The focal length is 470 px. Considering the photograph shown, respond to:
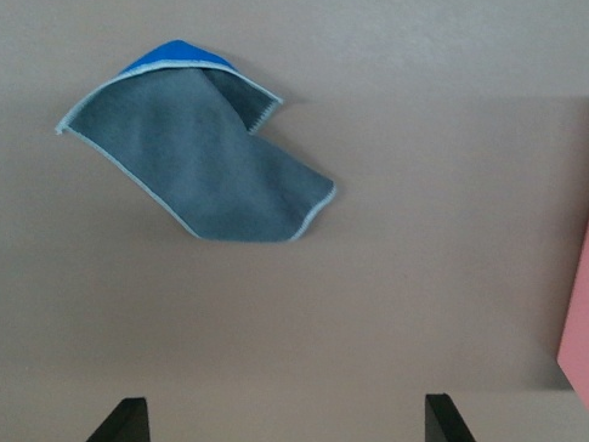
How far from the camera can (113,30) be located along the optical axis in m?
0.43

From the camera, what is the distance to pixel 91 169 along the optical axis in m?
0.47

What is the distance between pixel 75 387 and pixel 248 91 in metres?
0.40

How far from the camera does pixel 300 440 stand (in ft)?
1.88

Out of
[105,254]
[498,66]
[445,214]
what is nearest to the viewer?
[498,66]

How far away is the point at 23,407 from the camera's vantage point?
22.57 inches

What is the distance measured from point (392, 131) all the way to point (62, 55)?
1.022 ft

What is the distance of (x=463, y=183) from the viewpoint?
1.504ft

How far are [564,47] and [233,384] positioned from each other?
48.8 cm

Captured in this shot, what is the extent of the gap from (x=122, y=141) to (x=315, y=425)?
0.39 metres

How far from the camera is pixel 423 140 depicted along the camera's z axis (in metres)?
0.45

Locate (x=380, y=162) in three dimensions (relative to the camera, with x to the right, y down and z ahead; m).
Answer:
(0.084, -0.057, 0.456)

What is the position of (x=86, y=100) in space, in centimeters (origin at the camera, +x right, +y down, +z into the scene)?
(-18.8, -11.0, 43.7)

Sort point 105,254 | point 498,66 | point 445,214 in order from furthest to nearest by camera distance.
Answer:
point 105,254 → point 445,214 → point 498,66

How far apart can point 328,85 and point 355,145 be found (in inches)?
2.40

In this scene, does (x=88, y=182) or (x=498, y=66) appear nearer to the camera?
(x=498, y=66)

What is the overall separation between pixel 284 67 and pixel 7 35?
0.25 metres

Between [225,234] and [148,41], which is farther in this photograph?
[225,234]

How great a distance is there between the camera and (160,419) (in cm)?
57.0

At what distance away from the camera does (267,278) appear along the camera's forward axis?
1.650ft

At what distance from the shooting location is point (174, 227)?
0.49 metres

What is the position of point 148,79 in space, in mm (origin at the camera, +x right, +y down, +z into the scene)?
(-130, -127, 431)
